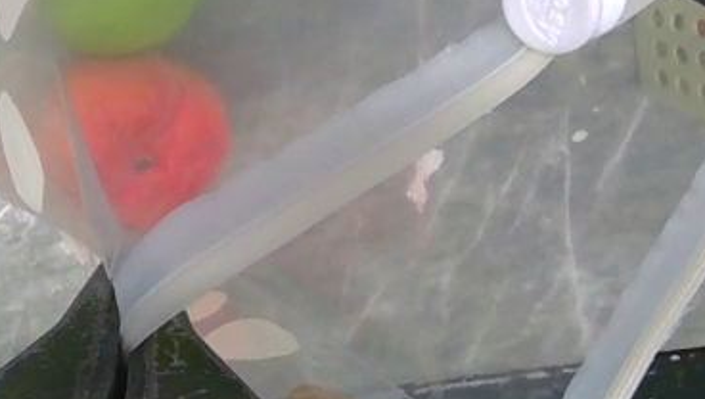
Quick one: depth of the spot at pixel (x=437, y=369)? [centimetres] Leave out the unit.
47.9
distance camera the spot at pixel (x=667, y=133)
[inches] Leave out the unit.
18.5
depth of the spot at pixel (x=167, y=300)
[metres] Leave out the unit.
0.115
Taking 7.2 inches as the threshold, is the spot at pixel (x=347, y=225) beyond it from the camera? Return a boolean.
True
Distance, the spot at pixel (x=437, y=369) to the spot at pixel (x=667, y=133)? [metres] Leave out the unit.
0.172
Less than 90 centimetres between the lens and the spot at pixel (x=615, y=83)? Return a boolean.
True
